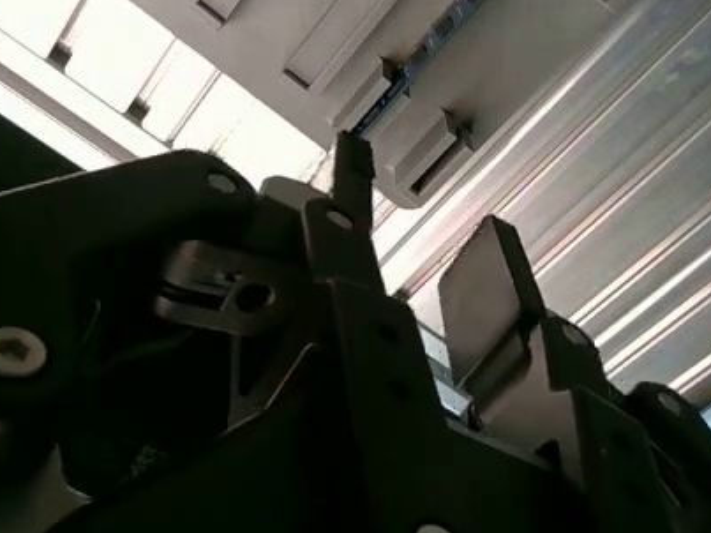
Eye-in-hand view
> distance from camera to the spot at pixel 533,369? In cm, please. Just the number.
11.7
> What's the depth to the spot at pixel 486,78? In cm, please. Just the number.
30.0
> What's the distance from my viewpoint to the spot at pixel 194,20? In cm, please. Just the number.
29.2
> Along the optical axis, what's the offset from the spot at pixel 491,22 to the spot at pixel 501,191? In cm, please. Just the number.
4.7
> Would you say the spot at pixel 277,73 lies more than 70 cm from where the camera is?
No.
> At what distance from the camera does the spot at pixel 364,293 appear? In cm, please. Just the number.
10.0
> How far off is the spot at pixel 491,22 from the spot at pixel 533,369? In cm, please. Just the number.
20.9
